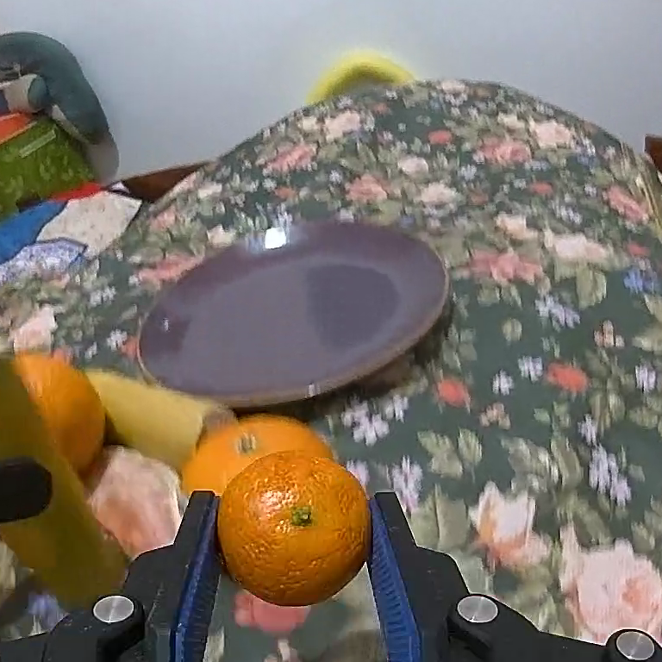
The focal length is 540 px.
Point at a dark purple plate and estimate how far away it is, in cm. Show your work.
Location: (296, 312)
Endpoints: (141, 363), (442, 262)
Size in the image = √((442 − 141)² + (363 − 262)²) = 317 px
Real size ≈ 19.3 cm
Depth = focal length × real size / size in the image = 540 × 19.3 / 317 = 32.9 cm
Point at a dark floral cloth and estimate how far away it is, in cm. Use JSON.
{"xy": [603, 436], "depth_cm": 22.4}
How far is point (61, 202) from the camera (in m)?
1.10
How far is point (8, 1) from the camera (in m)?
1.33
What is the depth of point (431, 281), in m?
0.30
